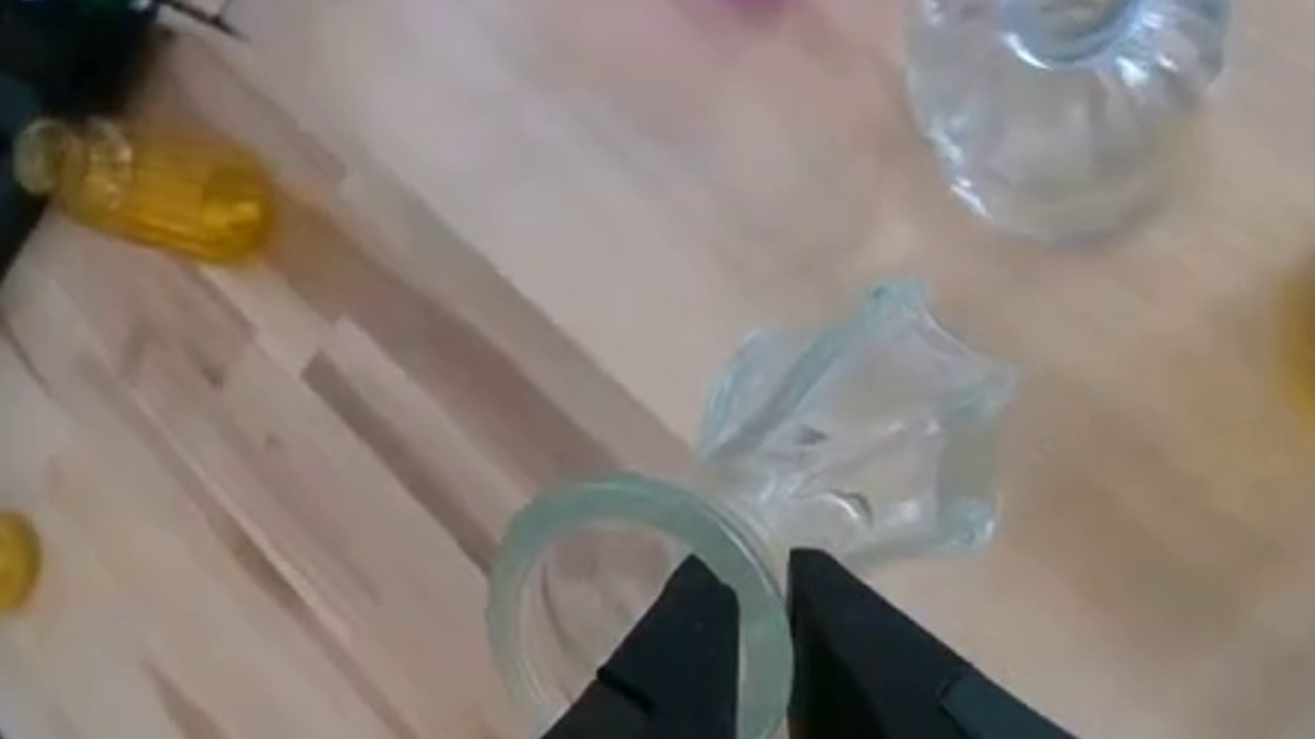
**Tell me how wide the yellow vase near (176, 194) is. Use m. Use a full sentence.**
To grasp the yellow vase near (176, 194), the gripper must open about 0.050 m.

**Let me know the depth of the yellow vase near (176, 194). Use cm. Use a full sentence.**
Looking through the camera, the yellow vase near (176, 194) is about 46.9 cm away.

